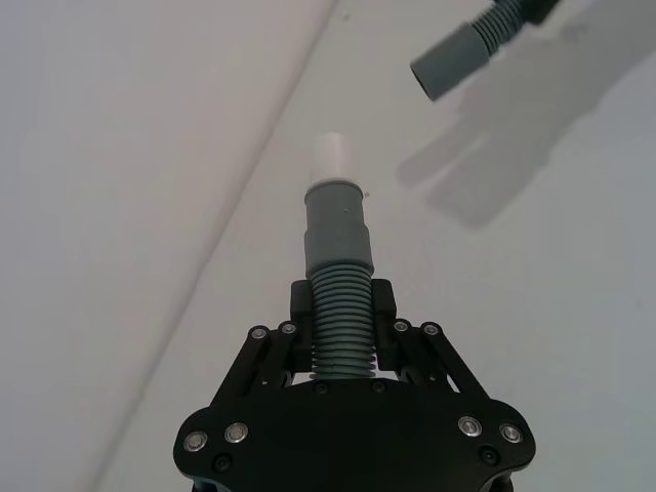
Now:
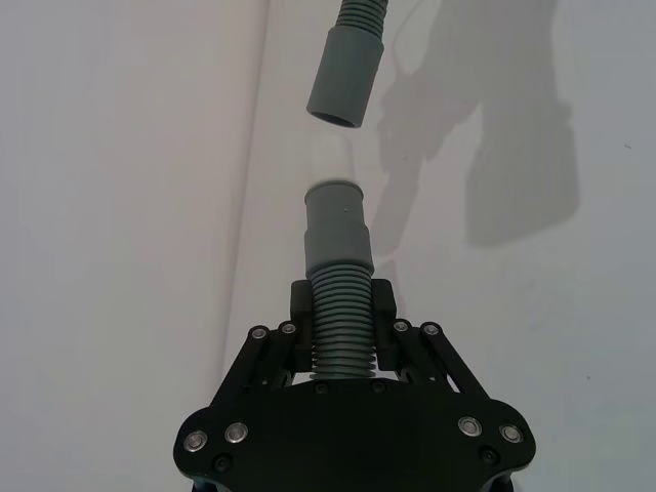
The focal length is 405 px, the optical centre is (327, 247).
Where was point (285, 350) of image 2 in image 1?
on the gripper
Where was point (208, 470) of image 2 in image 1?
on the gripper
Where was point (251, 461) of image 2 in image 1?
on the gripper
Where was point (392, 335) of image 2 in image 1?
on the gripper
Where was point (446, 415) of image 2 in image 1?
on the gripper
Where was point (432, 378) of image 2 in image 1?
on the gripper
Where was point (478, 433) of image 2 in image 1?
on the gripper
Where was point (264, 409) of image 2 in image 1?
on the gripper
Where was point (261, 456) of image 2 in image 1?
on the gripper
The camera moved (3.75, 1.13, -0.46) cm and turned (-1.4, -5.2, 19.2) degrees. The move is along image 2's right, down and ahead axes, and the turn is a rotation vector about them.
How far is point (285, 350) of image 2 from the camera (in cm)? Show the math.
Match in image 1: it moves with the camera, so can't triangulate
Depth by eye ≈ 12.3 cm
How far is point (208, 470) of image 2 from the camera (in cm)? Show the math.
Match in image 1: it moves with the camera, so can't triangulate
Depth by eye ≈ 8.0 cm
